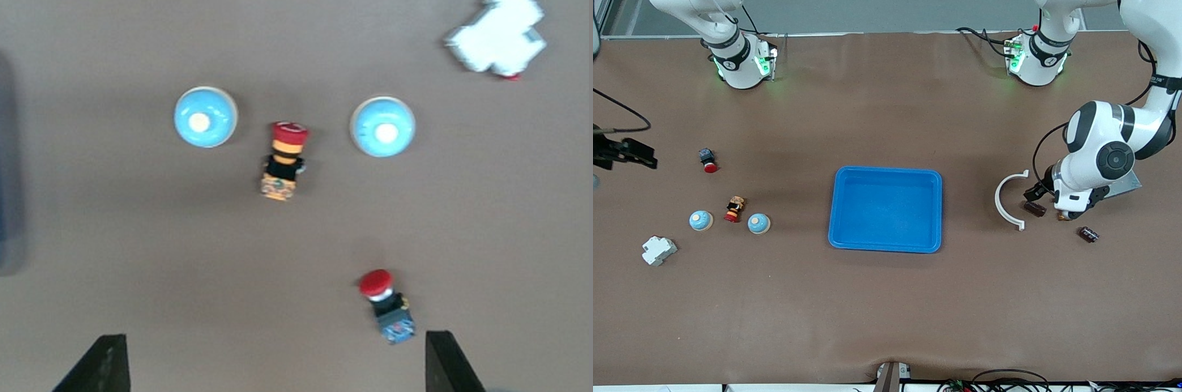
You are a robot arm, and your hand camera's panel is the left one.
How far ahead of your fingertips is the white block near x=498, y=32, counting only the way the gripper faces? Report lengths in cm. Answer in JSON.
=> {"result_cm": 33.2}
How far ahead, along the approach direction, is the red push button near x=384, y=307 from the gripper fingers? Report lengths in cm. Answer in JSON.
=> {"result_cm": 37.9}
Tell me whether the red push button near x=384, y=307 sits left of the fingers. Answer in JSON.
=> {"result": false}
